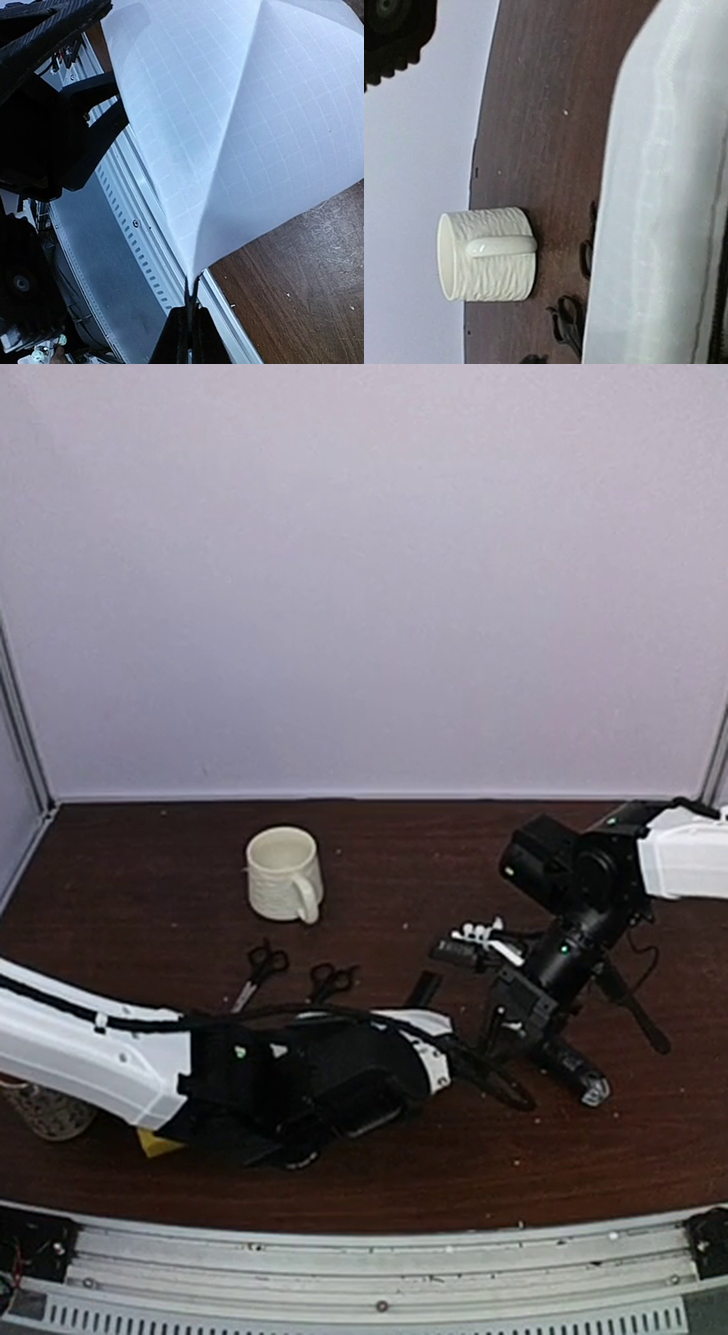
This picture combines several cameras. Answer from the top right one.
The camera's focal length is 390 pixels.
Question: What is the distance between the white pouch at column 676, row 232 and pixel column 697, row 240, measured point to point? Reply in plain English.
Answer: The segment joining the white pouch at column 676, row 232 and pixel column 697, row 240 has a length of 0.2 inches.

Question: I'd like the distance from the camera to pixel column 708, row 254. Reply in plain English.
Answer: Measured from the camera, pixel column 708, row 254 is 2.8 inches away.

Question: Is the white pouch at column 676, row 232 more remote from the camera than pixel column 445, row 304?
Answer: no

Question: Let me check the distance from pixel column 708, row 254 to pixel column 445, row 304. Reply in plain English.
Answer: The distance of pixel column 708, row 254 from pixel column 445, row 304 is about 27.5 inches.

